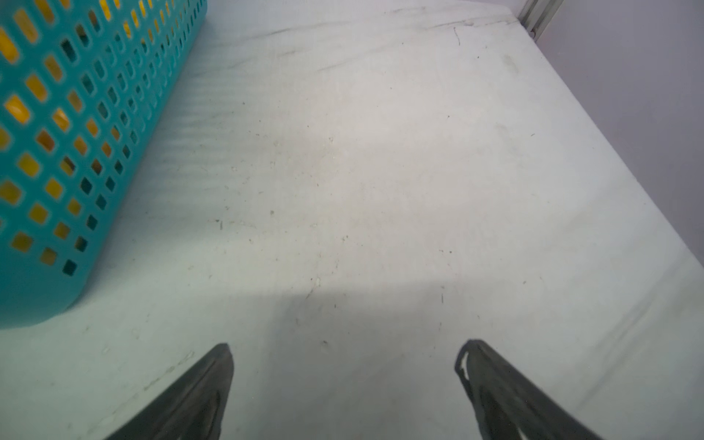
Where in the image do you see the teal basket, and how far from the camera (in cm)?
column 57, row 153, 9.8 cm

